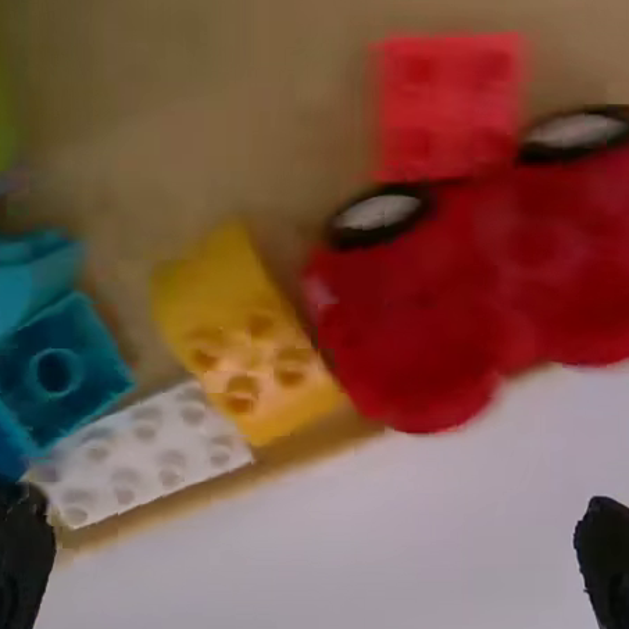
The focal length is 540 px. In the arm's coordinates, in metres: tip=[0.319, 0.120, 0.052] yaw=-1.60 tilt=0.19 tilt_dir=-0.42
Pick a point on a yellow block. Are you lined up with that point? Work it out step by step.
Yellow block: at (245, 333)
Where the gripper would land: (293, 393)
Gap right in the image: about -0.014 m
Gap up in the image: about 0.018 m
Image right, in the arm's axes = (cos(yaw), sin(yaw)) = (cos(-1.60), sin(-1.60)) = (-0.029, -1.000)
Image up, in the arm's axes = (-sin(yaw), cos(yaw)) = (1.000, -0.029)
Move = gap right * image right + gap up * image up = -0.014 * (-0.029, -1.000) + 0.018 * (1.000, -0.029) = (0.018, 0.013) m
New position = tip + move = (0.319, 0.120) + (0.018, 0.013) = (0.337, 0.133) m
Length of the move = sqrt(0.018^2 + 0.013^2) = 0.022 m
Lined up (within 0.02 m)? 0.022 >= 0.02, so no
